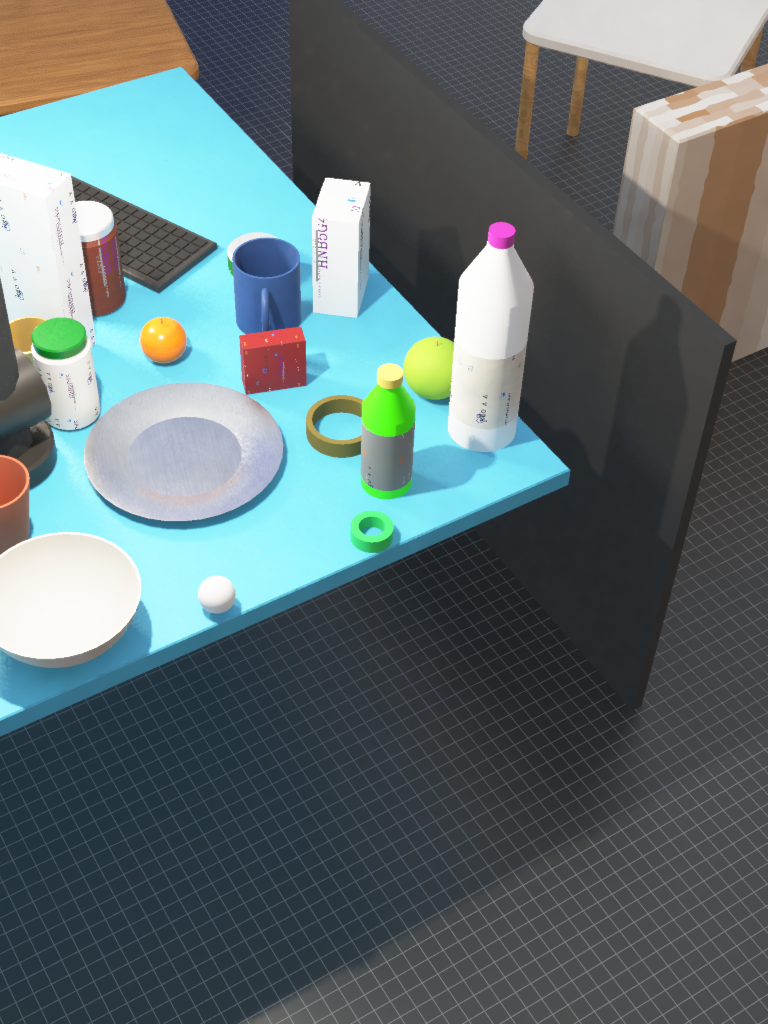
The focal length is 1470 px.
Report the point-to-point distance between the surface at (302, 182) and the plate seen at (183, 451). [m]

1.07

I'm wondering how far the jar seen at (66, 372) is from the surface at (71, 394). [m]

0.04

Depth of the jar seen at (66, 372) from the viewer? [m]

1.80

